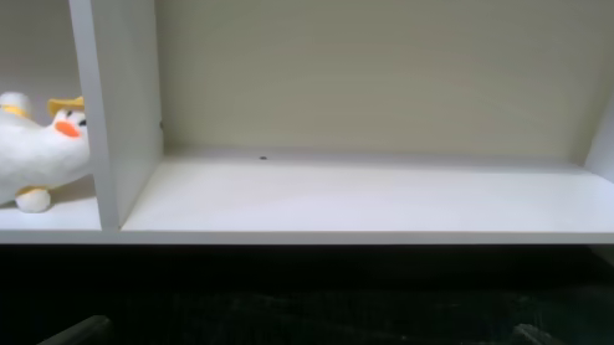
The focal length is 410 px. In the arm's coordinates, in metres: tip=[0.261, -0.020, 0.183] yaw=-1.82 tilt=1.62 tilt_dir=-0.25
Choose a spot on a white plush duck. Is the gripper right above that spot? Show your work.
White plush duck: pixel (3, 159)
Spot straight below the gripper: below the picture
Gap right in the picture ≈ -0.225 m
Gap up in the picture ≈ 0.195 m
Picture right, in the arm's axes = (cos(yaw), sin(yaw)) = (cos(-1.82), sin(-1.82)) = (-0.247, -0.969)
Picture up, in the arm's axes = (-sin(yaw), cos(yaw)) = (0.969, -0.247)
Move = gap right × picture right + gap up × picture up = -0.225 × (-0.247, -0.969) + 0.195 × (0.969, -0.247) = (0.245, 0.170) m
New position = tip + move = (0.261, -0.020) + (0.245, 0.170) = (0.506, 0.150) m
Length of the move = √(0.245² + 0.170²) = 0.298 m
Lined up (within 0.02 m)? 0.298 ≥ 0.02, so no
